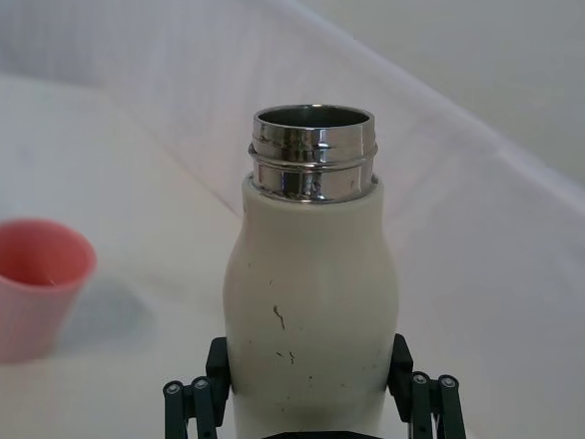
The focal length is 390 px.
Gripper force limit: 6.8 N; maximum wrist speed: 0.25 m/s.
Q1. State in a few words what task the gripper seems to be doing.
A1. Gripping an open container, perhaps to pour

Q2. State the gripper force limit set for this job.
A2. The gripper force limit is 6.8 N.

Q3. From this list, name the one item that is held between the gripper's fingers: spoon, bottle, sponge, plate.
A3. Bottle

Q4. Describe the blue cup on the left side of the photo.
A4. The cup on the left is pink, not blue.

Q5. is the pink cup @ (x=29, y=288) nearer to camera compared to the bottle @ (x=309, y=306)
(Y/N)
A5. N

